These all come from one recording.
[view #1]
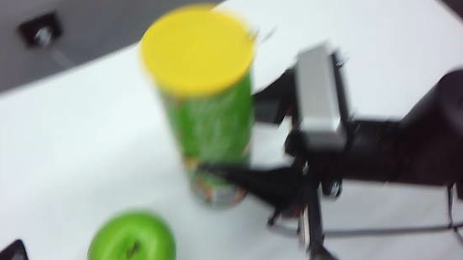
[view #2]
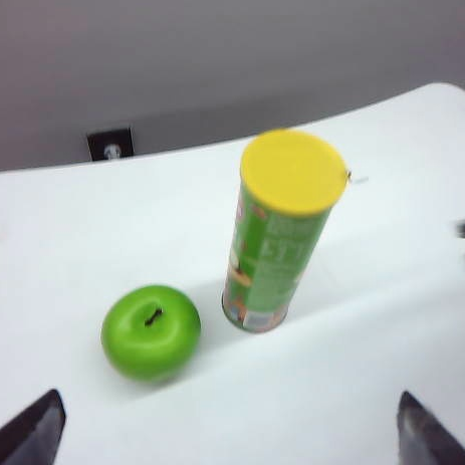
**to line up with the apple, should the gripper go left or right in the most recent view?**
left

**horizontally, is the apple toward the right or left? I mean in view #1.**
left

